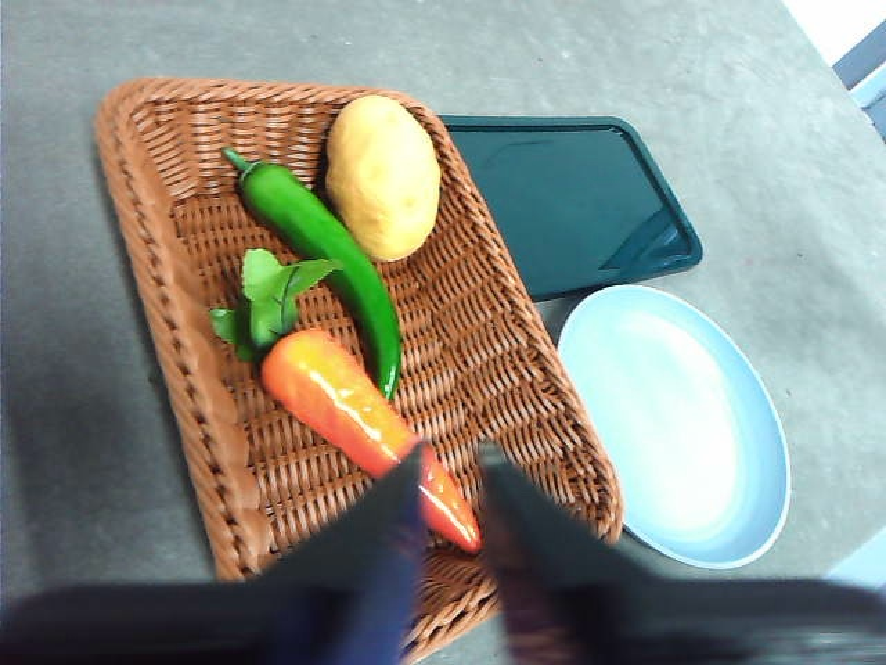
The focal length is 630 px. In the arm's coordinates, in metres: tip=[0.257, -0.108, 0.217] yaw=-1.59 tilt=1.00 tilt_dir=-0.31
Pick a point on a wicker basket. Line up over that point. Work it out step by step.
Wicker basket: at (154, 250)
Going straight down, the gripper lands at: (267, 631)
Gap right in the image ≈ -0.083 m
Gap up in the image ≈ 0.134 m
Image right, in the arm's axes = (cos(yaw), sin(yaw)) = (cos(-1.59), sin(-1.59)) = (-0.019, -1.000)
Image up, in the arm's axes = (-sin(yaw), cos(yaw)) = (1.000, -0.019)
Move = gap right × image right + gap up × image up = -0.083 × (-0.019, -1.000) + 0.134 × (1.000, -0.019) = (0.136, 0.080) m
Goal = tip + move = (0.257, -0.108) + (0.136, 0.080) = (0.393, -0.028) m
Distance to move = √(0.136² + 0.080²) = 0.158 m
Lined up before the move (within 0.02 m)? 0.158 ≥ 0.02, so no
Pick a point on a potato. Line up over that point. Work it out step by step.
Potato: at (384, 172)
Going straight down, the gripper lands at: (267, 631)
Gap right in the image ≈ 0.012 m
Gap up in the image ≈ 0.213 m
Image right, in the arm's axes = (cos(yaw), sin(yaw)) = (cos(-1.59), sin(-1.59)) = (-0.019, -1.000)
Image up, in the arm's axes = (-sin(yaw), cos(yaw)) = (1.000, -0.019)
Move = gap right × image right + gap up × image up = 0.012 × (-0.019, -1.000) + 0.213 × (1.000, -0.019) = (0.213, -0.016) m
Goal = tip + move = (0.257, -0.108) + (0.213, -0.016) = (0.470, -0.124) m
Distance to move = √(0.213² + (-0.016)²) = 0.214 m
Lined up before the move (within 0.02 m)? 0.214 ≥ 0.02, so no
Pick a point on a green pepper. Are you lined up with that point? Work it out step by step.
Green pepper: at (363, 293)
Going straight down, the gripper lands at: (267, 631)
Gap right in the image ≈ 0.016 m
Gap up in the image ≈ 0.160 m
Image right, in the arm's axes = (cos(yaw), sin(yaw)) = (cos(-1.59), sin(-1.59)) = (-0.019, -1.000)
Image up, in the arm's axes = (-sin(yaw), cos(yaw)) = (1.000, -0.019)
Move = gap right × image right + gap up × image up = 0.016 × (-0.019, -1.000) + 0.160 × (1.000, -0.019) = (0.160, -0.019) m
Goal = tip + move = (0.257, -0.108) + (0.160, -0.019) = (0.417, -0.127) m
Distance to move = √(0.160² + (-0.019)²) = 0.161 m
Lined up (within 0.02 m)? 0.161 ≥ 0.02, so no
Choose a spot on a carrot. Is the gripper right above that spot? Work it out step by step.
Carrot: at (348, 402)
Going straight down, the gripper lands at: (267, 631)
Gap right in the image ≈ 0.012 m
Gap up in the image ≈ 0.091 m
Image right, in the arm's axes = (cos(yaw), sin(yaw)) = (cos(-1.59), sin(-1.59)) = (-0.019, -1.000)
Image up, in the arm's axes = (-sin(yaw), cos(yaw)) = (1.000, -0.019)
Move = gap right × image right + gap up × image up = 0.012 × (-0.019, -1.000) + 0.091 × (1.000, -0.019) = (0.091, -0.014) m
Goal = tip + move = (0.257, -0.108) + (0.091, -0.014) = (0.348, -0.122) m
Distance to move = √(0.091² + (-0.014)²) = 0.092 m
Lined up (within 0.02 m)? 0.092 ≥ 0.02, so no
